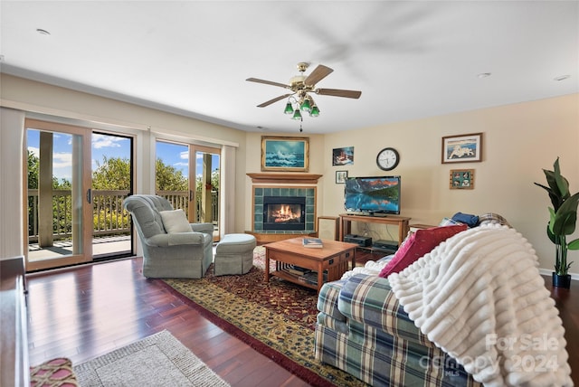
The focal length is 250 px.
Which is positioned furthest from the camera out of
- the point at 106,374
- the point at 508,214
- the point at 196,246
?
the point at 508,214

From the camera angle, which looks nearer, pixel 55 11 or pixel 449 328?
pixel 449 328

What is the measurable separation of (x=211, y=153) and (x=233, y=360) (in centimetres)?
397

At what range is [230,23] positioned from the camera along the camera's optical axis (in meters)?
1.93

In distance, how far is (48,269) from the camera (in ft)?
10.3

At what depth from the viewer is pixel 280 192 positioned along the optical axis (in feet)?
17.5

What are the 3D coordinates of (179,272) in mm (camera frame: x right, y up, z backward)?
(-1277, -920, -2920)

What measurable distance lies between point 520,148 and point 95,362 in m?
5.10

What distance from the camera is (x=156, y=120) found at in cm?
402

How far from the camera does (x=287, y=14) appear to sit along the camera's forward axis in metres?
1.81

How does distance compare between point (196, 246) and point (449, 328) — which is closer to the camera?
point (449, 328)

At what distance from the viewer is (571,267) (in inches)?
127

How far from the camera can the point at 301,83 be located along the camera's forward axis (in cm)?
233

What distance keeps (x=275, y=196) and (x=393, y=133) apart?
259cm

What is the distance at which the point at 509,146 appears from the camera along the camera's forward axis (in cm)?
357

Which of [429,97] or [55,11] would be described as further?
[429,97]

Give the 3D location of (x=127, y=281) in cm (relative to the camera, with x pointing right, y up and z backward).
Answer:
(-184, -100, -284)

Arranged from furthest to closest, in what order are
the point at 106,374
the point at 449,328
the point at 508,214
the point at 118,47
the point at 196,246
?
1. the point at 508,214
2. the point at 196,246
3. the point at 118,47
4. the point at 106,374
5. the point at 449,328

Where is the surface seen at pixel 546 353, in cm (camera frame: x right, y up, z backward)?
(97, -60, -95)

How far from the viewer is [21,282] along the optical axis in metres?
0.92

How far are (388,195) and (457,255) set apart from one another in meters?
3.34

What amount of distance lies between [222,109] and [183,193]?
5.61ft

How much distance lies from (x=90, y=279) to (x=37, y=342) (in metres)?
1.26
